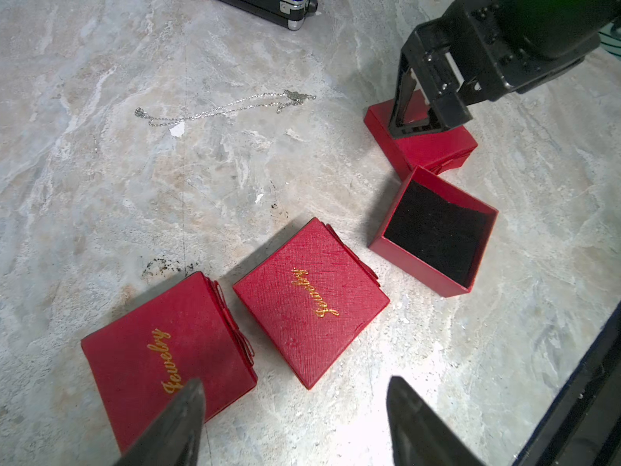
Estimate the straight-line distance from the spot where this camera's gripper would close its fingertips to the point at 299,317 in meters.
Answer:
0.09

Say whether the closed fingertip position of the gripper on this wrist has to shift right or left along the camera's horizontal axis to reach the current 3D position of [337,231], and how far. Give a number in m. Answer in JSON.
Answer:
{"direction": "right", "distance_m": 0.030}

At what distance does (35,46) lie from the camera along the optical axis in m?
0.28

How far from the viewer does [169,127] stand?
0.872 ft

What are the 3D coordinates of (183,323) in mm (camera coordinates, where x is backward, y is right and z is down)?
(-173, -87, 58)

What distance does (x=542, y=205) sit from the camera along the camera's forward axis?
0.969ft

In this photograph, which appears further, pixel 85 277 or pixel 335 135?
pixel 335 135

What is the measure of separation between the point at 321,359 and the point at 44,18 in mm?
468

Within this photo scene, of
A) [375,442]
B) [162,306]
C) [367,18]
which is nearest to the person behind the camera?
[162,306]

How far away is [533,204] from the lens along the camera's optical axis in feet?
0.96

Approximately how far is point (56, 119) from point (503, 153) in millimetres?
481

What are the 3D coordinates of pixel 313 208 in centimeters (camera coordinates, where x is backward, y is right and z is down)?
(-25.6, 0.2, -2.2)

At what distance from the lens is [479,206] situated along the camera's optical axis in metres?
0.26

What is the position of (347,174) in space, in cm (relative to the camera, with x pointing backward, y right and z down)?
(-27.5, 3.8, -5.6)

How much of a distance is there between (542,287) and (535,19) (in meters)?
0.21

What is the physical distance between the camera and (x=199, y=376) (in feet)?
0.54

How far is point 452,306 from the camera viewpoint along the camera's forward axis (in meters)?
0.24

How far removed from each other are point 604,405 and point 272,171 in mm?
344

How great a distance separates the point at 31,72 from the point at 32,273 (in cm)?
21.6

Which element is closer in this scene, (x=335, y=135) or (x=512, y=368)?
(x=512, y=368)

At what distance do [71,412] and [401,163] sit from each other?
1.106 ft

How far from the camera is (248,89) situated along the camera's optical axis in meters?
0.30

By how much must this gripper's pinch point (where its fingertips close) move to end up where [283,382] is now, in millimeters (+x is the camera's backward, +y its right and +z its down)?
(-107, -16, 57)

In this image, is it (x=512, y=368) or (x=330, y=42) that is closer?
(x=512, y=368)

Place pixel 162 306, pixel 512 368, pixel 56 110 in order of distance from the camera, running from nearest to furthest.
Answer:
pixel 162 306, pixel 512 368, pixel 56 110

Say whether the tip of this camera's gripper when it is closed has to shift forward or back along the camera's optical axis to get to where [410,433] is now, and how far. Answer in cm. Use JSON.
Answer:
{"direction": "back", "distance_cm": 1.8}

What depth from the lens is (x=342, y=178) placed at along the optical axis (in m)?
0.27
